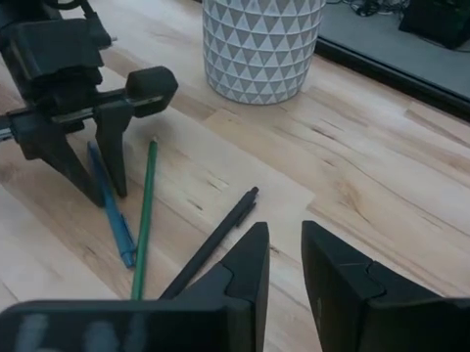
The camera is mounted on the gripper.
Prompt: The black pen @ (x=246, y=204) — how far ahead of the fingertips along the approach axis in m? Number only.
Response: 0.159

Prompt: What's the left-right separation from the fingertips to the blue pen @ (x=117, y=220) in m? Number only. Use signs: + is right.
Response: -0.125

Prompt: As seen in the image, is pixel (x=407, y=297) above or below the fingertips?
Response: below

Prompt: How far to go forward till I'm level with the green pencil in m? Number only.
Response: 0.145

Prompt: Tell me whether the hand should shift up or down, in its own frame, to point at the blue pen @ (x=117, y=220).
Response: down

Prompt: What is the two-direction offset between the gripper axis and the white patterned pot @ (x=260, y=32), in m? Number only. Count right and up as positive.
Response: [-0.005, 0.079]

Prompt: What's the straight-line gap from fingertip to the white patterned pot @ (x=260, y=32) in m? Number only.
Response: 0.256

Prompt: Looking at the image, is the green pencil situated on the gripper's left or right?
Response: left

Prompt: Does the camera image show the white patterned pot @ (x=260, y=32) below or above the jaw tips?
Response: above

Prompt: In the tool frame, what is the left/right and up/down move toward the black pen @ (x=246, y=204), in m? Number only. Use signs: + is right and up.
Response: [-0.018, -0.067]

